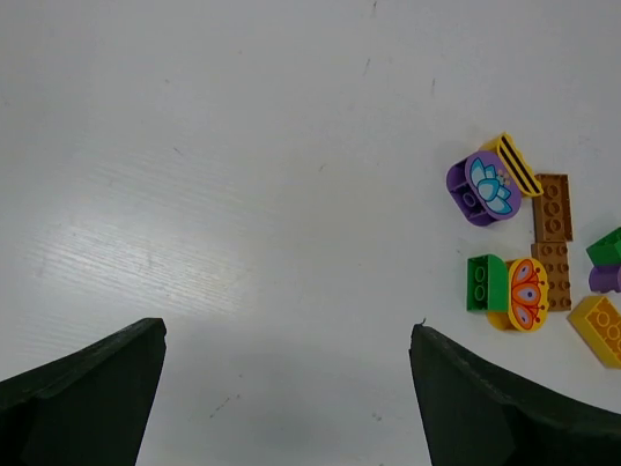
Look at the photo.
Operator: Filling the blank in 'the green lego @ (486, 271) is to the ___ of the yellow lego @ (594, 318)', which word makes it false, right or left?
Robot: Right.
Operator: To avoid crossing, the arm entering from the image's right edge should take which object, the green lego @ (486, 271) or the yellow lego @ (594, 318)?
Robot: The yellow lego.
